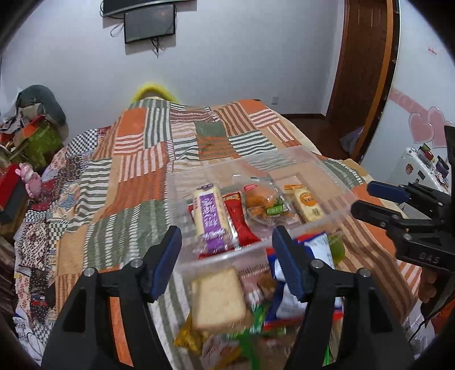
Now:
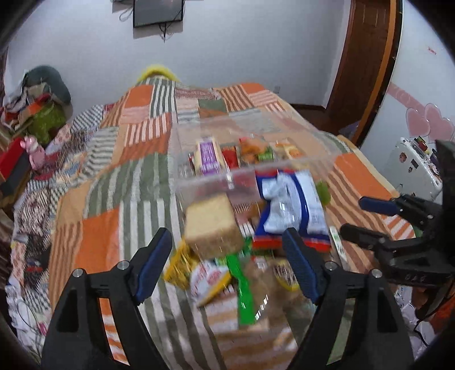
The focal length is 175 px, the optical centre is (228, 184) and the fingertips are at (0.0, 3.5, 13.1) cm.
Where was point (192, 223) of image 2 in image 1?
[199, 306]
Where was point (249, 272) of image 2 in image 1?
[261, 349]
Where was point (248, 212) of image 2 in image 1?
[258, 277]
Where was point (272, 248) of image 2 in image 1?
[284, 326]
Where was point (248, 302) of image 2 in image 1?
out of view
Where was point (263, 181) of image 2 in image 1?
[275, 260]
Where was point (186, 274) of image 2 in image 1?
[197, 346]
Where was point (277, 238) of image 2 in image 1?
[289, 320]
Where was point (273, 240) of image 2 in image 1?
[285, 321]
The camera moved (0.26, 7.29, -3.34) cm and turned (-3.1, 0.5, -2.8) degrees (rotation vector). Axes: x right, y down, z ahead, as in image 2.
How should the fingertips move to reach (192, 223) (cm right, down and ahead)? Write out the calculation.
Match in image 1: (199, 306)
Lens distortion: too large to triangulate
Depth ≈ 18.7 cm
Right of the camera ≈ -3.9 cm
Down from the camera ≈ 4.4 cm
Offset = (right, down, depth) − fingertips = (-3.9, 4.4, 18.7) − (0.0, 3.5, 13.1) = (-3.9, 0.9, 5.6) cm
Between the fingers? no
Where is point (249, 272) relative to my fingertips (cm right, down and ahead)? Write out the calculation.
Match in image 1: (261, 349)
Lens distortion: too large to triangulate
Depth ≈ 14.4 cm
Right of the camera ≈ 2.0 cm
Down from the camera ≈ 8.1 cm
Offset = (right, down, depth) − fingertips = (2.0, 8.1, 14.4) − (0.0, 3.5, 13.1) = (2.0, 4.6, 1.3) cm
Between the fingers? no
